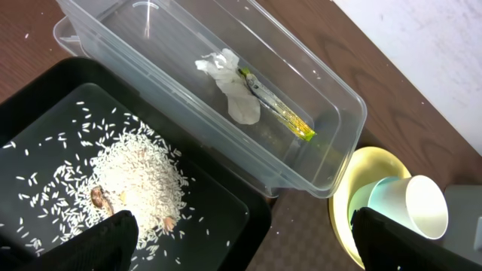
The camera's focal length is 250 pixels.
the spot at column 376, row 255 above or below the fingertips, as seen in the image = below
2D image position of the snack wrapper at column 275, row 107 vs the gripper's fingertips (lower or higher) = higher
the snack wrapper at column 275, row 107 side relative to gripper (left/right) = right
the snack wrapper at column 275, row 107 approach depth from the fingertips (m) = 0.22
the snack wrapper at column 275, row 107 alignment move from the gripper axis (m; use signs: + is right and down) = (0.04, 0.03)
